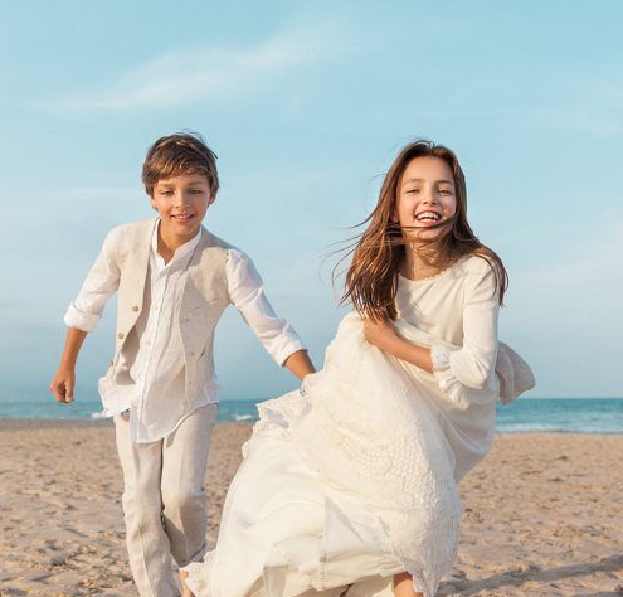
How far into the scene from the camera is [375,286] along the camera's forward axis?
2.94 metres

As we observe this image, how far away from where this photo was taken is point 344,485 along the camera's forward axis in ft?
8.88

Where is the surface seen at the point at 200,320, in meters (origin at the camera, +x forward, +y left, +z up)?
(3.64, 0.49, -0.10)

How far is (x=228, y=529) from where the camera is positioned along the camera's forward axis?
2941mm

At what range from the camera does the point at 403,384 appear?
2789 millimetres

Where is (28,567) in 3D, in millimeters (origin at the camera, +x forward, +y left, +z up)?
(4949, 1721, -1631)

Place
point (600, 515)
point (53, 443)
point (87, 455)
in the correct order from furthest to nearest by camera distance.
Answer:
point (53, 443) > point (87, 455) > point (600, 515)

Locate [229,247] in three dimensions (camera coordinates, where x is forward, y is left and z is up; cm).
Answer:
(373, 37, 23)

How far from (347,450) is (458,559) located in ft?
10.0

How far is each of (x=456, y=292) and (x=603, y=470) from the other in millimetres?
9198

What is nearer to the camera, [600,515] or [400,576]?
[400,576]

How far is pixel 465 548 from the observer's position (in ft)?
19.1

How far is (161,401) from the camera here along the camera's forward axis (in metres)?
3.56

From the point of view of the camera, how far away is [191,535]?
11.9 feet

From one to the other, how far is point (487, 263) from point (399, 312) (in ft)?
1.16

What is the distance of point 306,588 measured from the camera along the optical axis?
2698 mm

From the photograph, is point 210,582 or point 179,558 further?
point 179,558

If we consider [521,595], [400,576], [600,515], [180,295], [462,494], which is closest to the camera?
[400,576]

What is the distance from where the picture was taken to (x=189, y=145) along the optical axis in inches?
141

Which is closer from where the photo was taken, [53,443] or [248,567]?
[248,567]

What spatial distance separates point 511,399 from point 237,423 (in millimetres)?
24480

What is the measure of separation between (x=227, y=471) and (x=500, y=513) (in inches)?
184

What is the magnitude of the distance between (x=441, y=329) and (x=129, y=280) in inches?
57.6
